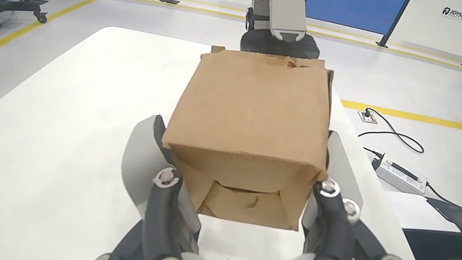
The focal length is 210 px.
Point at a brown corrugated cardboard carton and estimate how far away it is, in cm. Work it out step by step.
Position in the image: (246, 136)
Edge pixels: (167, 127), (326, 147)
Size in pixels = sqrt((326 - 167)**2 + (147 - 127)**2) = 160 px
Real size ~ 7.1 cm
Depth = focal length * real size / size in pixels = 210 * 7.1 / 160 = 9.3 cm
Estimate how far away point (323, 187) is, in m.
0.09
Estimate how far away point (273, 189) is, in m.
0.10
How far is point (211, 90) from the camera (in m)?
0.11
